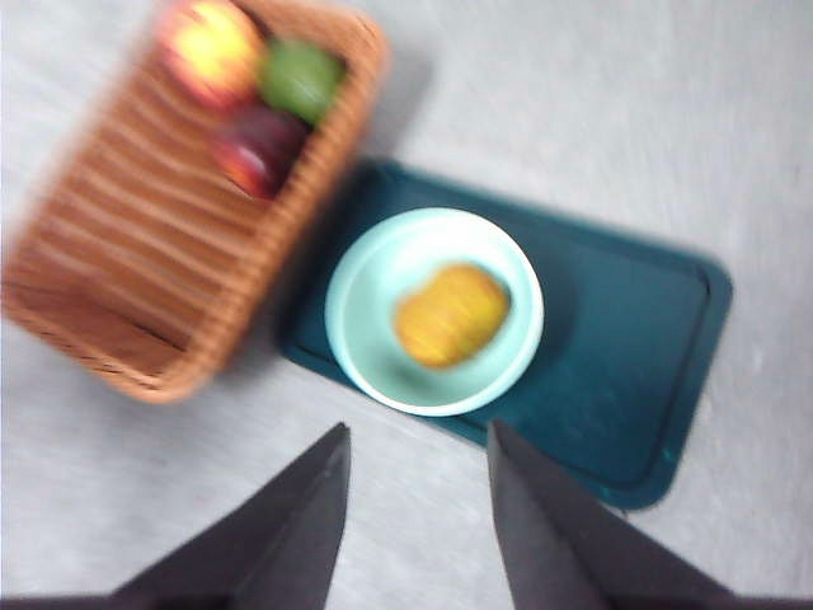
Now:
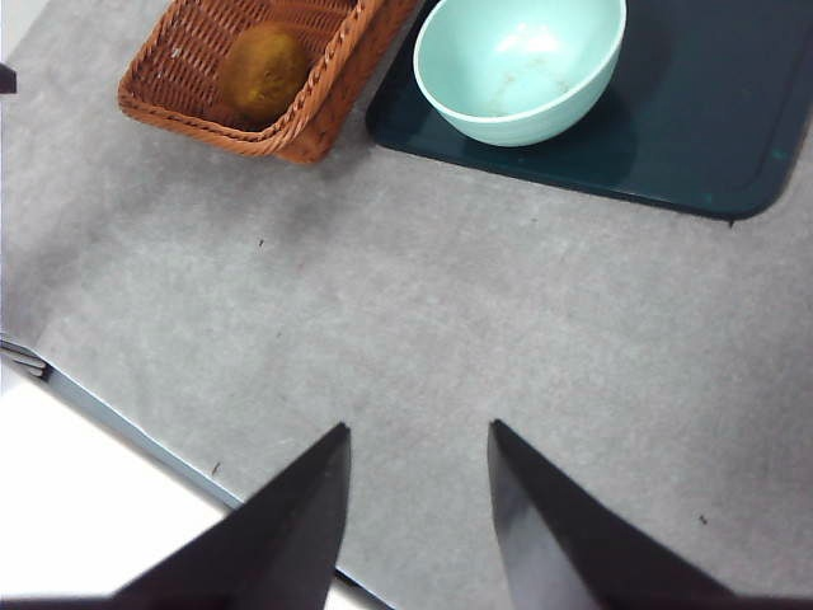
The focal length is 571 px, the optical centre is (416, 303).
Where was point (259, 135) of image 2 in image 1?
[158, 383]
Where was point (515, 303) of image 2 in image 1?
[425, 576]
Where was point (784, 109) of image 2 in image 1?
[675, 403]
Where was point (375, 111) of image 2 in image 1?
[286, 321]
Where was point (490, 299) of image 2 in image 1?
[402, 568]
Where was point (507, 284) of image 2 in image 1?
[418, 552]
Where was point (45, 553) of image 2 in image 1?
out of view
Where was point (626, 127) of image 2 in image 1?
[534, 391]
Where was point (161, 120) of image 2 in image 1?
[43, 334]
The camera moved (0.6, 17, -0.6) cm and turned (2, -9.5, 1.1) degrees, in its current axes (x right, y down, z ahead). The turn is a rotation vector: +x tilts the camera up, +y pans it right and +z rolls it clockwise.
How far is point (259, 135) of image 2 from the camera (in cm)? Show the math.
Match in image 1: (158, 383)
Lens distortion: small
Corrected for the turn = (158, 383) rotated by (-2, 9.5, -1.1) degrees = (266, 402)
Parallax in y = 402 - 135 = 267 px
Pixels from centre = 402 - 303 = 99 px
Depth = (focal length · move down - pixels from centre · move ahead) / parallax = (571 · 17 - 99 · (-0.6)) / 267 = (9707 - (-59.4)) / 267 = 9766.4 / 267 = 36.6 cm
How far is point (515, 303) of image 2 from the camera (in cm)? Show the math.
Match in image 1: (425, 576)
Lens distortion: small
Corrected for the turn = (425, 576) rotated by (-2, 9.5, -1.1) degrees = (528, 605)
Parallax in y = 605 - 303 = 302 px
Pixels from centre = 605 - 303 = 302 px
Depth = (focal length · move down - pixels from centre · move ahead) / parallax = (571 · 17 - 302 · (-0.6)) / 302 = (9707 - (-181.2)) / 302 = 9888.2 / 302 = 32.7 cm
